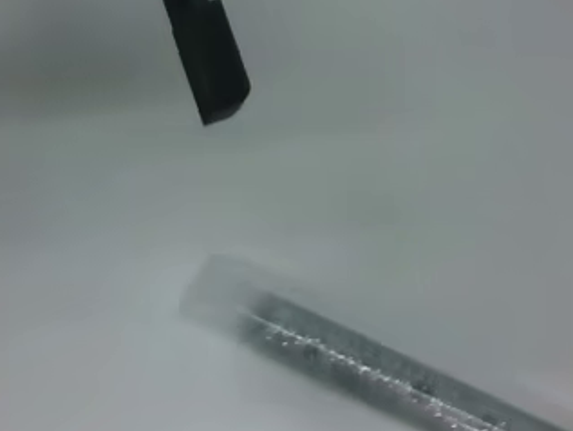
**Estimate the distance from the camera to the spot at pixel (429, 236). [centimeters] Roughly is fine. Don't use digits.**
twenty-eight centimetres

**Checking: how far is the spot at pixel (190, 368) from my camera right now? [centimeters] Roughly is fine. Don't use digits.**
twenty-seven centimetres

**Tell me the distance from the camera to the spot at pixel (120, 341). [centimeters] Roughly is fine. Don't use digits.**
twenty-seven centimetres

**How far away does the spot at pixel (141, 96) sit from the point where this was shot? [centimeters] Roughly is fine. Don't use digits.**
twenty-nine centimetres

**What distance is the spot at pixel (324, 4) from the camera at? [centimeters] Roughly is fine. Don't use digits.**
thirty centimetres

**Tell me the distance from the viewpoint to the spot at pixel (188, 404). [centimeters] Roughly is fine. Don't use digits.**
twenty-seven centimetres

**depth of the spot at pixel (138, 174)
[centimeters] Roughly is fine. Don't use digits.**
twenty-eight centimetres

